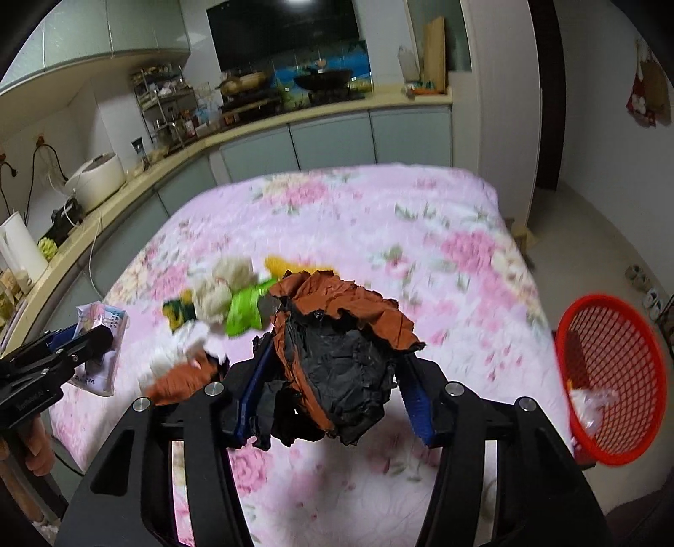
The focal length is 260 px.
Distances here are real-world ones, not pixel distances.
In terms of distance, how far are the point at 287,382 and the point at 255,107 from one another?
133.1cm

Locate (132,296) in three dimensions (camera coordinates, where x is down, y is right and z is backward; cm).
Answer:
(3.2, -33.3, -33.0)

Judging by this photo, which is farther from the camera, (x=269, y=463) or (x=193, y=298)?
(x=193, y=298)

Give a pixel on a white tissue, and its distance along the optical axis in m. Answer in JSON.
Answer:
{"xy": [181, 349], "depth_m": 0.212}

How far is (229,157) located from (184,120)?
20.10 inches

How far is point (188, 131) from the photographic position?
45.43 inches

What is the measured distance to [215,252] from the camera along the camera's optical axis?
1.193 feet

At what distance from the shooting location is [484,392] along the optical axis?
15.0 centimetres

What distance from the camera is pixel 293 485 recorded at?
13.1cm

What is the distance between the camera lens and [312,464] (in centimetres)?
14.2

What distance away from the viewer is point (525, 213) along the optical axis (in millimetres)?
947

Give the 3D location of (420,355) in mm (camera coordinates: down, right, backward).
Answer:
(62, 67, -189)

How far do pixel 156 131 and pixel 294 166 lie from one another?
0.883 meters

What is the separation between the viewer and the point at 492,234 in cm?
27.4

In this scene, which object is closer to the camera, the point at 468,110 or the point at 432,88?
the point at 468,110

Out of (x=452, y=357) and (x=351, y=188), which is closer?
(x=452, y=357)

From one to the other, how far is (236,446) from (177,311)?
0.236m

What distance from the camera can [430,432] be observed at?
61mm

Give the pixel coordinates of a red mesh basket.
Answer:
(611,379)
